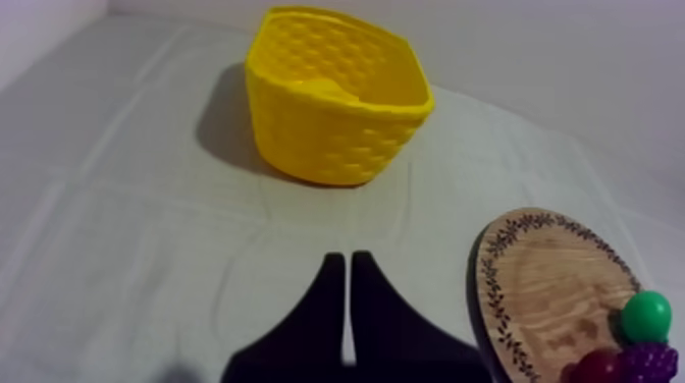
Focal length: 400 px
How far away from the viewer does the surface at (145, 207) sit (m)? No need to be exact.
0.34 m
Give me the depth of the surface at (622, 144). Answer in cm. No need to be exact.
76 cm
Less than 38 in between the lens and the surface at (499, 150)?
yes
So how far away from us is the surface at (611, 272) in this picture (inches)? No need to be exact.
18 in
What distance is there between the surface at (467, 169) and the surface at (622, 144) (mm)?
543 mm
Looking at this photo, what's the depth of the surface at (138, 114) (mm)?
428 mm
